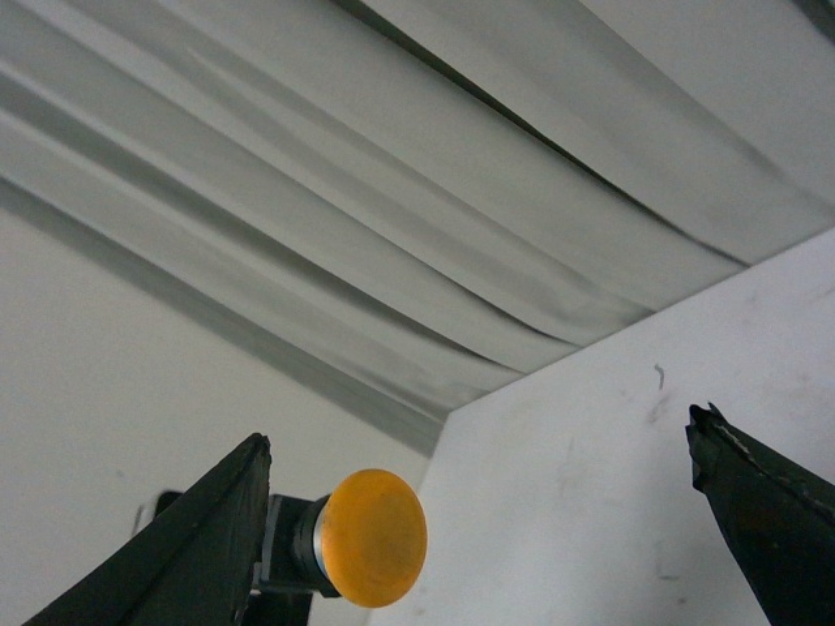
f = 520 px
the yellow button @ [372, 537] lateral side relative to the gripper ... Left
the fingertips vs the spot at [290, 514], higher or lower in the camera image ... Higher
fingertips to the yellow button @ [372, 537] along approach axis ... 2.5 centimeters
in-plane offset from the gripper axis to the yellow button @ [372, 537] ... 2.2 centimeters to the left, 6.4 centimeters down
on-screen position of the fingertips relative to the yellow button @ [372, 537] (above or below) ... Above
